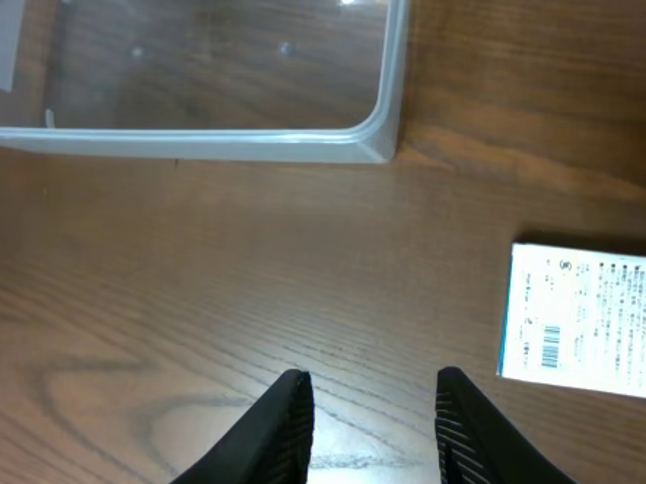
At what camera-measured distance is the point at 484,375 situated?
281 millimetres

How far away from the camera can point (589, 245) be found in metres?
0.268

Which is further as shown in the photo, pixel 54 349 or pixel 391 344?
pixel 54 349

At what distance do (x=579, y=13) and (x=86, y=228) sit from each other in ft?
1.237

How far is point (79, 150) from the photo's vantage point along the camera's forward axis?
36.3 centimetres

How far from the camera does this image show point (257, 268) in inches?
13.03

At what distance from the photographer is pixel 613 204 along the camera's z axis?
0.265 metres

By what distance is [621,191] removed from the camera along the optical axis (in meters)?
0.264

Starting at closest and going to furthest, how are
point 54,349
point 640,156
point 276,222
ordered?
point 640,156 → point 276,222 → point 54,349

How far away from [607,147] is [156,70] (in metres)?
0.321

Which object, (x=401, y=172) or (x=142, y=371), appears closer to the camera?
(x=401, y=172)

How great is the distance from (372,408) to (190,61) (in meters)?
0.280

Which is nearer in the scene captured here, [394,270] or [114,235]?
[394,270]

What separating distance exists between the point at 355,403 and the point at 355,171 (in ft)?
0.495

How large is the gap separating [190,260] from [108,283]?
69 mm

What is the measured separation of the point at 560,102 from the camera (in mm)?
278

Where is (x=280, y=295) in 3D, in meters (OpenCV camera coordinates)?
(-0.028, 0.036, 0.324)

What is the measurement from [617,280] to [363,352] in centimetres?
15.5

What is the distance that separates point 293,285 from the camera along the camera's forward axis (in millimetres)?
322

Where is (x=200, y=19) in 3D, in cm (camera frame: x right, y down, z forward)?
(-9.1, -16.7, 36.0)

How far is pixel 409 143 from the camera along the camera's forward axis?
30.5cm

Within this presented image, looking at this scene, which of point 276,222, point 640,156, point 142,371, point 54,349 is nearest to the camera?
point 640,156

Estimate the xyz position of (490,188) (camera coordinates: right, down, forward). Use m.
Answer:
(0.105, -0.033, 0.288)
